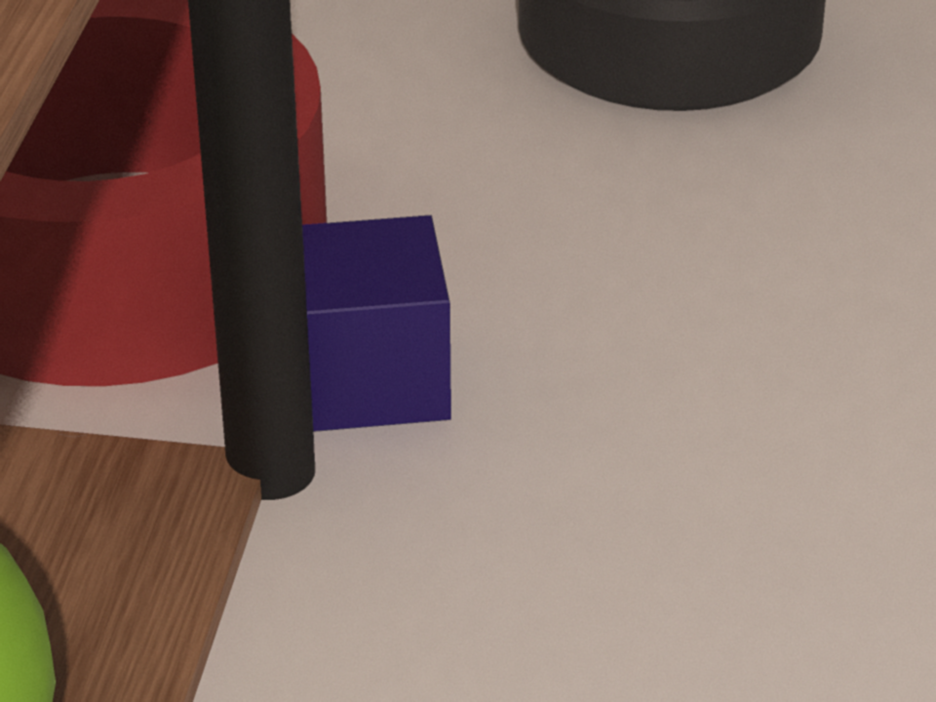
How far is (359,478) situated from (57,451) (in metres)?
0.069

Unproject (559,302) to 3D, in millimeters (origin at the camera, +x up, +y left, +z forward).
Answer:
(12, -23, 630)

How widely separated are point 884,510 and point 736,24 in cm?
17.0

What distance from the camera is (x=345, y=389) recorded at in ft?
1.913

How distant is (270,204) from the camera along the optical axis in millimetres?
523

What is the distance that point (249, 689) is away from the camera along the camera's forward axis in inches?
20.62

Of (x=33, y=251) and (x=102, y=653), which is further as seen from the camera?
(x=33, y=251)

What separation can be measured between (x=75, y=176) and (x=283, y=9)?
189 mm

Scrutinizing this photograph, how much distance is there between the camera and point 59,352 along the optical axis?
1.962ft

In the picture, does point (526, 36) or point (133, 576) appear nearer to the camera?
point (133, 576)

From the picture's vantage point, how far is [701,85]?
691mm

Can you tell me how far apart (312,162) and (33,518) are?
11.6 centimetres

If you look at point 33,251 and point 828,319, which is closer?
point 33,251

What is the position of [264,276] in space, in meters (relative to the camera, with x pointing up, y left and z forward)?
(0.016, 0.043, 0.533)

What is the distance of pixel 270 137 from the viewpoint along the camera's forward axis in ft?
1.684

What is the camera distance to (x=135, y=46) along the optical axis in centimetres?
65.3

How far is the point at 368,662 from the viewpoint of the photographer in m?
0.530
